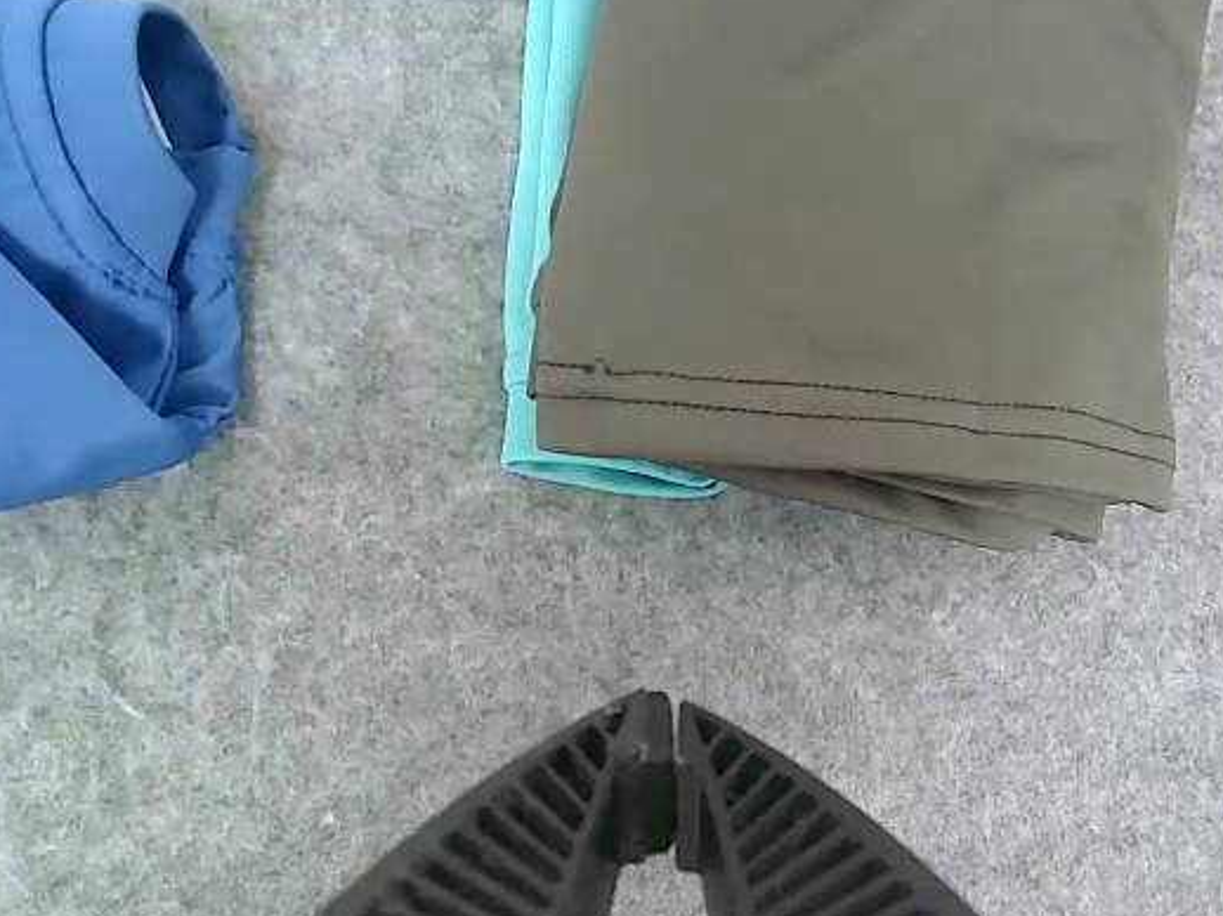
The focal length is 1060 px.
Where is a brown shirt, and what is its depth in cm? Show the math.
Pixel: (870, 201)
Edges: (512, 222), (1168, 272)
Apparent size = sqrt((1168 - 512)**2 + (272 - 222)**2) = 658 px
Real size ~ 16.0 cm
Depth = focal length * real size / apparent size = 1060 * 16.0 / 658 = 25.8 cm
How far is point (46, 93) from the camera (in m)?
0.204
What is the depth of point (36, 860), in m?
0.227
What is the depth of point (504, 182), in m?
0.263
